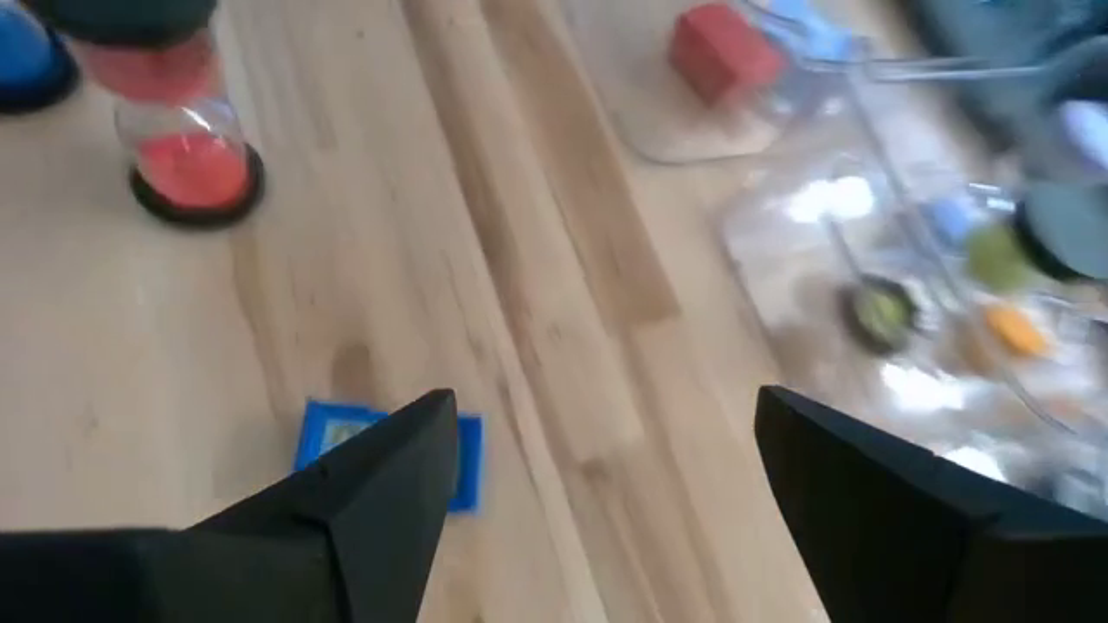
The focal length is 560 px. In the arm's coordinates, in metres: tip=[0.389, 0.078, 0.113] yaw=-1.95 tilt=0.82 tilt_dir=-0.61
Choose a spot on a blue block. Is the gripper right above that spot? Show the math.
Blue block: at (470, 464)
Going straight down, the gripper lands at: (514, 487)
Error right in the picture ≈ -0.019 m
Error up in the picture ≈ 0.005 m
Picture right, in the arm's axes = (cos(yaw), sin(yaw)) = (cos(-1.95), sin(-1.95)) = (-0.370, -0.929)
Picture up, in the arm's axes = (-sin(yaw), cos(yaw)) = (0.929, -0.370)
Move = error right × picture right + error up × picture up = -0.019 × (-0.370, -0.929) + 0.005 × (0.929, -0.370) = (0.012, 0.016) m
Target = tip + move = (0.389, 0.078) + (0.012, 0.016) = (0.401, 0.094) m
Distance to move = √(0.012² + 0.016²) = 0.02000 m
Lined up (within 0.02 m)? 0.02000 ≥ 0.02, so no
